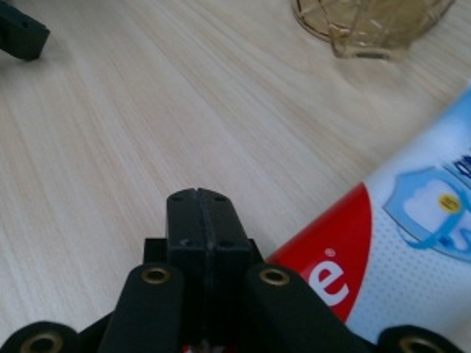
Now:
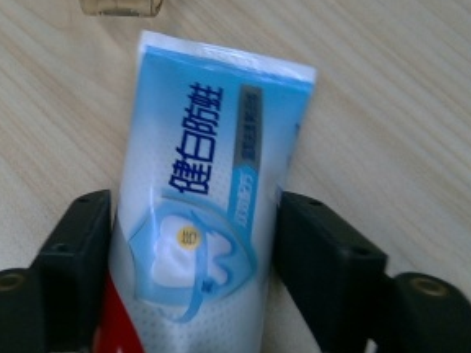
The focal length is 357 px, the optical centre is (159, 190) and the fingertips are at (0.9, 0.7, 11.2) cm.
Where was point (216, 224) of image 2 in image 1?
out of view
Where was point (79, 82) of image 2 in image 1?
[318, 110]
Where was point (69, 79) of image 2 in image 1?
[310, 107]
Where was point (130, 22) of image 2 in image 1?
[362, 69]
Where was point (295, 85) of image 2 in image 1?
out of view
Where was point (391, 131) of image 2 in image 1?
out of view
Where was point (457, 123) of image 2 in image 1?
out of view
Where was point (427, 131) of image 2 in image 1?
out of view
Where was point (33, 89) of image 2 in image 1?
[278, 111]
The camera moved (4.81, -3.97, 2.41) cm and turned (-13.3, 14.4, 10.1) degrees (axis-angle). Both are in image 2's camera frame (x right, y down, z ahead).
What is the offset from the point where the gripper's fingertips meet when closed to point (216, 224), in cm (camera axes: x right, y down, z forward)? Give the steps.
Same point in image 1: out of view, so can't triangulate
Depth ≈ 8.1 cm
Right of the camera = (x - centre x) × depth / focal length = (216 - 159) × 8.1 / 357 = 1.3 cm
Down from the camera = (y - centre y) × depth / focal length = (224 - 190) × 8.1 / 357 = 0.8 cm
From the fingertips = (right, down, depth) - fingertips = (1.3, 0.8, 8.1) - (0.9, 0.7, 11.2) = (0.4, 0.1, -3.1) cm
Would the fingertips close on that exact spot? maybe
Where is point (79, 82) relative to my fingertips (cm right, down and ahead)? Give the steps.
Same point in image 1: (318, 110)
Lens distortion: small
Corrected for the turn = (318, 110) rotated by (13.3, -14.4, -10.1) degrees = (205, 6)
Parallax in x = 205 - 79 = 126 px
Pixels from centre = 205 - 159 = 46 px
Depth = (focal length × move right - pixels from centre × move ahead) / parallax = (357 × 4.81 - 46 × 2.41) / 126 = (1717.17 - 110.86) / 126 = 1606.31 / 126 = 12.7 cm
Right of the camera = (x - centre x) × depth / focal length = (79 - 159) × 12.7 / 357 = -2.8 cm
Down from the camera = (y - centre y) × depth / focal length = (82 - 190) × 12.7 / 357 = -3.8 cm
From the fingertips = (right, down, depth) - fingertips = (-2.8, -3.8, 12.7) - (0.9, 0.7, 11.2) = (-3.7, -4.5, 1.5) cm
Would the fingertips close on that exact spot? no
